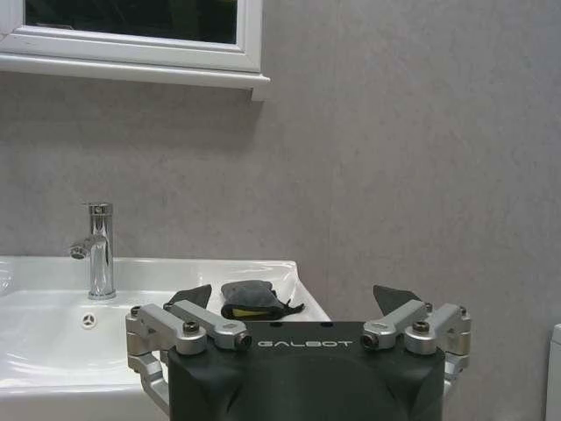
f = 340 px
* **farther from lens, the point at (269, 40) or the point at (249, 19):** the point at (269, 40)
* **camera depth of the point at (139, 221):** 0.74 m
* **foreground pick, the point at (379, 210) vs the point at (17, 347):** the point at (17, 347)
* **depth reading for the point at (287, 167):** 0.77 m
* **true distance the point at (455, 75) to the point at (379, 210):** 0.37 m
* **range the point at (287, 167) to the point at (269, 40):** 0.29 m
